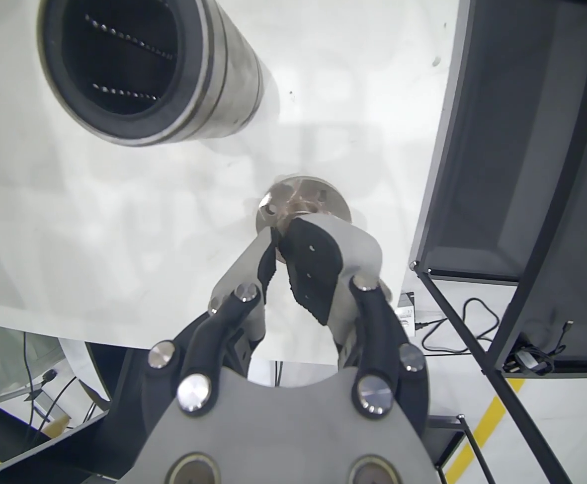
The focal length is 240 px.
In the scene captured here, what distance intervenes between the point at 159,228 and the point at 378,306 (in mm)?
143

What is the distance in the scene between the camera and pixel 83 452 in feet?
1.51

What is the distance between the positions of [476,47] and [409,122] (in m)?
0.72

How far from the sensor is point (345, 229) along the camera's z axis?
107mm

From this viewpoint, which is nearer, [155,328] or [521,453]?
[155,328]

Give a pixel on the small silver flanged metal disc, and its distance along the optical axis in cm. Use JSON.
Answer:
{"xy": [324, 201], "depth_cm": 13.2}

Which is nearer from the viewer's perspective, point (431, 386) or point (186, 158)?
point (186, 158)

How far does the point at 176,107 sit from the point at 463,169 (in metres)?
0.80

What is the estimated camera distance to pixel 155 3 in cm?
6.6

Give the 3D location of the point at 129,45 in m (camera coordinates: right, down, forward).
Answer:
(-0.057, -0.068, 0.073)

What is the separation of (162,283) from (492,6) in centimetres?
90.1

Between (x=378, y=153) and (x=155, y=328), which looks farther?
(x=155, y=328)

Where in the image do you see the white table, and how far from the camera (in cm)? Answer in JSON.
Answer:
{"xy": [82, 224], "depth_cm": 15.8}

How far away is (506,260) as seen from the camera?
0.73 meters

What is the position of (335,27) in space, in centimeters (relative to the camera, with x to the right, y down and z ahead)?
(1.9, -10.0, 10.1)

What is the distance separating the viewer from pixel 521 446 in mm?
1114

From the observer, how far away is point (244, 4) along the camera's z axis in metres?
0.10

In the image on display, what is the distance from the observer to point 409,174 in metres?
0.13

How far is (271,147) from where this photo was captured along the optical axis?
0.13 metres
